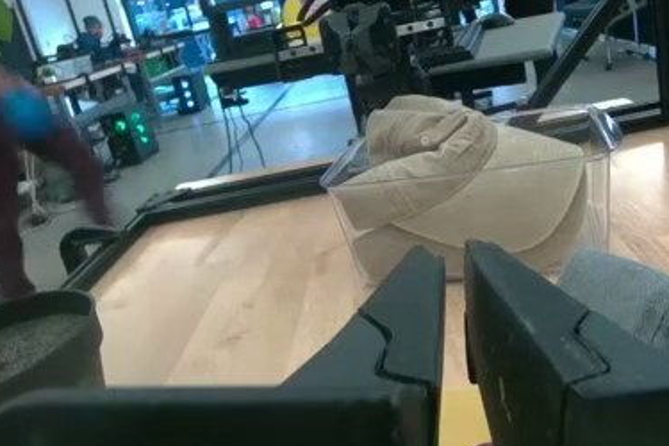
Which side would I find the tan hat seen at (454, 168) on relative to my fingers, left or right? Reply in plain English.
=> The answer is right.
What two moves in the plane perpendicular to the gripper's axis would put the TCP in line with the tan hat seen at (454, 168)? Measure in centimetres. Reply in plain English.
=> Go 3.8 cm to the right and 11.6 cm down.
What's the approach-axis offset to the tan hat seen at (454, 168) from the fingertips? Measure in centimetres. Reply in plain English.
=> Roughly 34.5 cm ahead of the tips.
